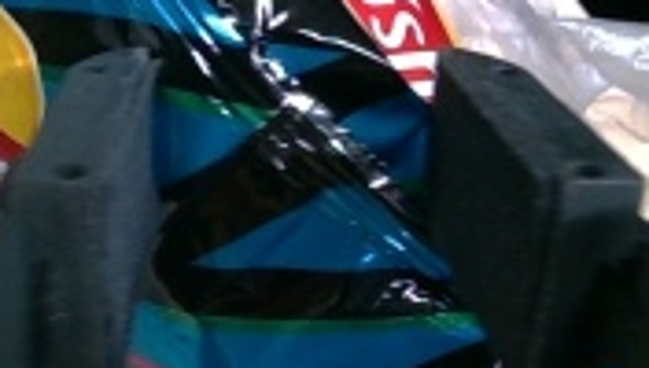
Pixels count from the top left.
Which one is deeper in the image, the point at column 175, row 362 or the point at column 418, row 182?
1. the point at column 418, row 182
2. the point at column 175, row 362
2.
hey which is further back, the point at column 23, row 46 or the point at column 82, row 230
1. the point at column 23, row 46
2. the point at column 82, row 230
1.
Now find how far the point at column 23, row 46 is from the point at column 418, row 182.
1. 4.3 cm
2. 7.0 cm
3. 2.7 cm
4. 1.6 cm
2.
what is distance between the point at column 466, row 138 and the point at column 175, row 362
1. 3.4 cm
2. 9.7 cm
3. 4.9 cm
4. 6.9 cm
4.
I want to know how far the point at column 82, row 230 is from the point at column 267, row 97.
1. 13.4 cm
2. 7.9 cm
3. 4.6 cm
3.
